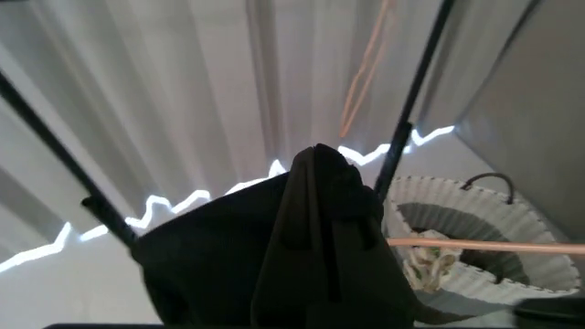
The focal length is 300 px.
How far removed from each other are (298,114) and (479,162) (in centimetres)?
106.2

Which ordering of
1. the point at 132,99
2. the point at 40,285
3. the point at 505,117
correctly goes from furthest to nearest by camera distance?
1. the point at 505,117
2. the point at 40,285
3. the point at 132,99

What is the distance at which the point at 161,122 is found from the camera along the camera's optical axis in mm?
1078

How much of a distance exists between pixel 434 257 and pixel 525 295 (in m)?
0.259

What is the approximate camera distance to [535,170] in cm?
136.9

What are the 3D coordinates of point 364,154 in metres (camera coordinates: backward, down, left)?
(-1.580, -0.059, -0.390)

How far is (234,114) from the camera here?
3.771 ft

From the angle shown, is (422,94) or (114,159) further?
(422,94)

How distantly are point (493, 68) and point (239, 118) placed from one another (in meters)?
1.255

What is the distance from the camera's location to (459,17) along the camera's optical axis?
1164mm

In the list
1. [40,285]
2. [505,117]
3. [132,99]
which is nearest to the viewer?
[132,99]

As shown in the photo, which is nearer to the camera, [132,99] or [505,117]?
[132,99]

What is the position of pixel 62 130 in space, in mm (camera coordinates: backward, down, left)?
(-948, -116, 736)

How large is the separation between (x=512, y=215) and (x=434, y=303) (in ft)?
1.208

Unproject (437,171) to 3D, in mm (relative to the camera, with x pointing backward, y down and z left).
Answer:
(-1546, 28, -765)

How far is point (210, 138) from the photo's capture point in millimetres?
1195

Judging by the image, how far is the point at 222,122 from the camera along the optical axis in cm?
116.2

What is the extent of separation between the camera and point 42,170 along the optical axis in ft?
3.378

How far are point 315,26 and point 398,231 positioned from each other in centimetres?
71.2

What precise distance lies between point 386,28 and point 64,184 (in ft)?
4.352

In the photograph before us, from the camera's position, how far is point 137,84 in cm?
95.3

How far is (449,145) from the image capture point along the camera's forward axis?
5.435 feet

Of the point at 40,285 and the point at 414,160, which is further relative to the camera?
the point at 414,160
